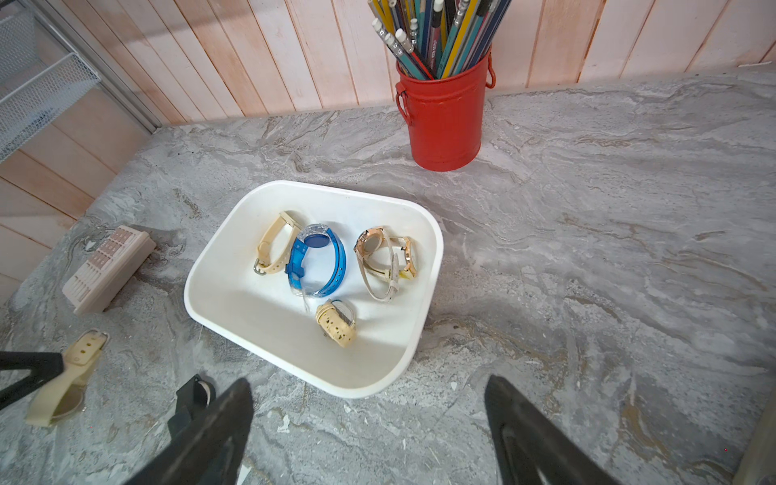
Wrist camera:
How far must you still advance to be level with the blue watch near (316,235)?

The blue watch near (316,235): 22.2 centimeters.

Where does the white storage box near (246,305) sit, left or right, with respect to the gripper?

For the white storage box near (246,305), it's left.

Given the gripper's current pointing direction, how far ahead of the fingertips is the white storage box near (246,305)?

18.9 centimeters along the approach axis.

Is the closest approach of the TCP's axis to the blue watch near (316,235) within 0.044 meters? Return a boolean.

false

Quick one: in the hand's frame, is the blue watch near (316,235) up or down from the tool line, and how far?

For the arm to point straight at the blue watch near (316,235), its up/down shift in the tool frame is 4.9 centimeters down.

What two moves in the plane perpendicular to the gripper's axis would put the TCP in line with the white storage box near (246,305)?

It's 14.9 centimeters left and 11.9 centimeters down in the gripper's frame.

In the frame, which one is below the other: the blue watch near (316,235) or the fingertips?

In the frame, the fingertips are below the blue watch near (316,235).

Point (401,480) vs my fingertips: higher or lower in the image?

Point (401,480) is lower in the image.

